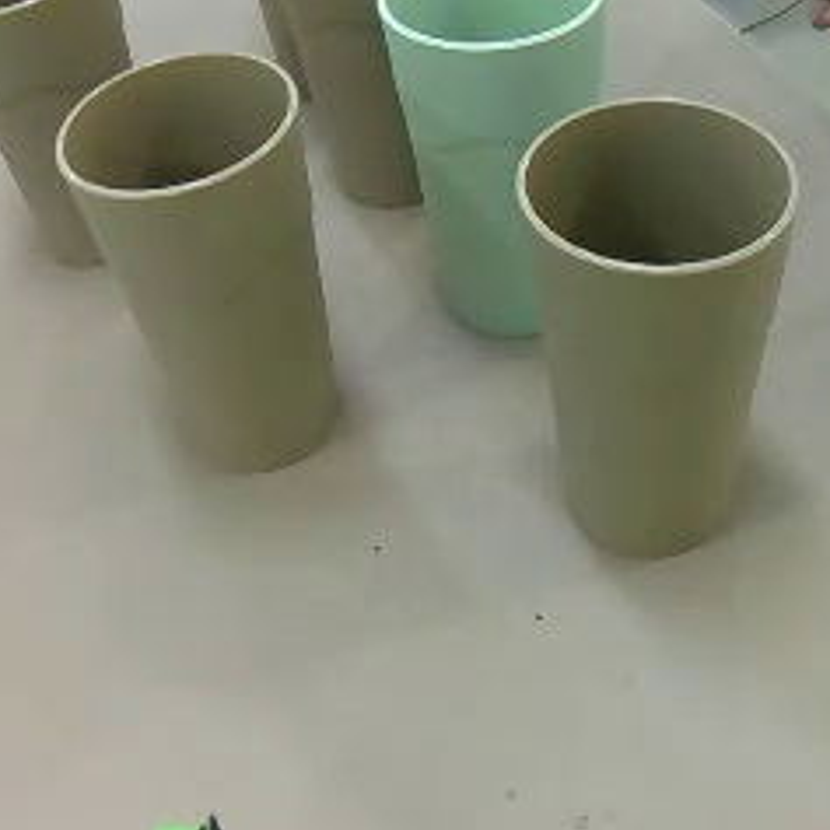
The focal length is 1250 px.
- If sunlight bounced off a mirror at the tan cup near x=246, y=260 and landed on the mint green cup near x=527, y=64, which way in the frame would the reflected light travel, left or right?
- Right
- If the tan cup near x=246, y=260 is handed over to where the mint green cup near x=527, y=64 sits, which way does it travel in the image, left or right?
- Right
